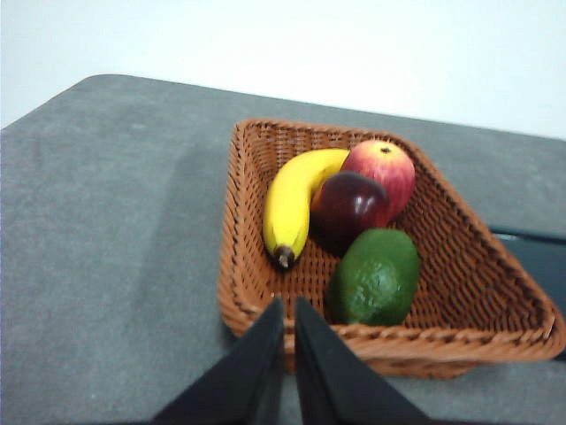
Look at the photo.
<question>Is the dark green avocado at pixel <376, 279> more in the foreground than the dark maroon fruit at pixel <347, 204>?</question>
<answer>Yep</answer>
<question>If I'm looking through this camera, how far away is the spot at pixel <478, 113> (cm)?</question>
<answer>It's about 73.9 centimeters away.</answer>
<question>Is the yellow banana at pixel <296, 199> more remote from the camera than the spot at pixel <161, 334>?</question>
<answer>Yep</answer>
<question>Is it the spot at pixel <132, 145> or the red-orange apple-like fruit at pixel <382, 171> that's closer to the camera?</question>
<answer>The red-orange apple-like fruit at pixel <382, 171>, it seems.</answer>
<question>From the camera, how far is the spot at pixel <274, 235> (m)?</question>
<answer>The spot at pixel <274, 235> sits about 0.287 meters away.</answer>
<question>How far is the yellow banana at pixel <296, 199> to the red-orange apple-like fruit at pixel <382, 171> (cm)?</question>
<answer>I get 8.1 centimeters.</answer>
